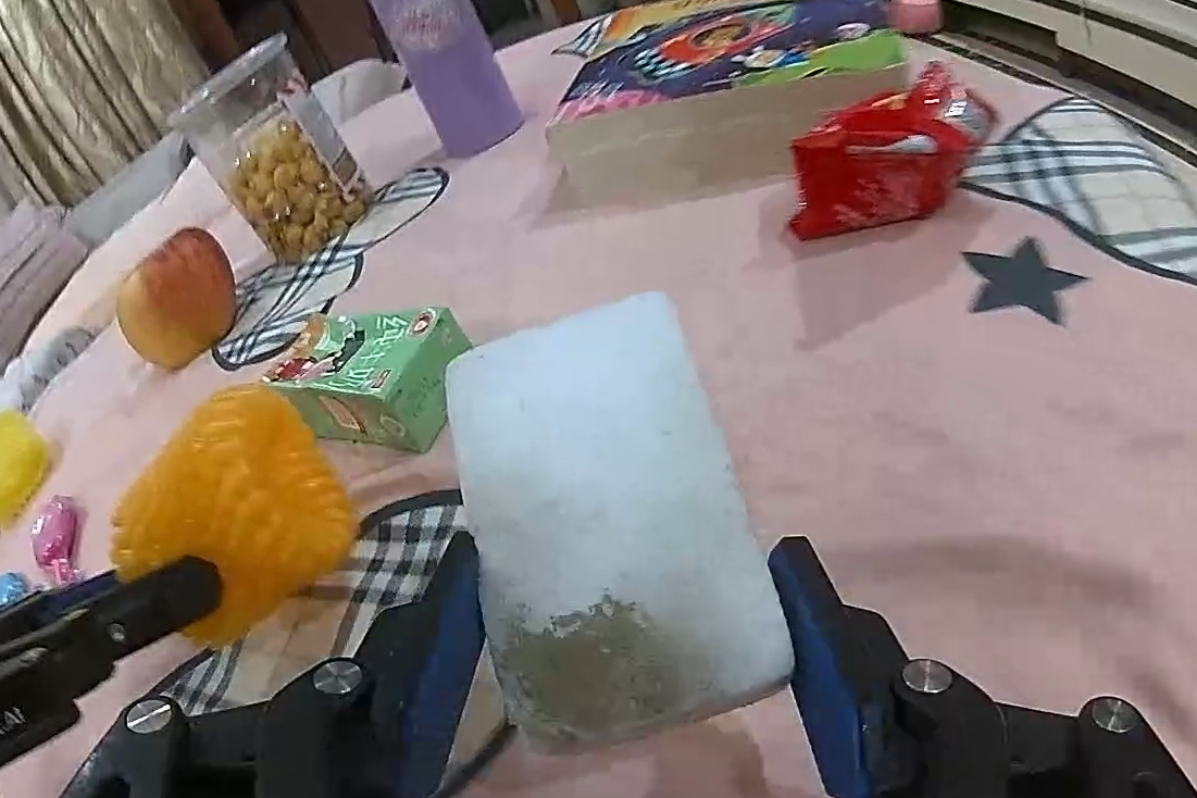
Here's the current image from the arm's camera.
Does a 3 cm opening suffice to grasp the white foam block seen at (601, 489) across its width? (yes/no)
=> No.
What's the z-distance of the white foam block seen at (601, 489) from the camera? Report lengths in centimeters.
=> 10.7 cm.
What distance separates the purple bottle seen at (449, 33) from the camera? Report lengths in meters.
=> 0.393 m.
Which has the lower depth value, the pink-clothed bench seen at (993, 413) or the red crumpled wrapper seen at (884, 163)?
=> The pink-clothed bench.
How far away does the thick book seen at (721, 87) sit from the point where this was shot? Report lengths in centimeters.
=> 28.2 cm.
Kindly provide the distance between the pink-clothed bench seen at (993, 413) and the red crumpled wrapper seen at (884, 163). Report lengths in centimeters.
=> 10.4 cm.
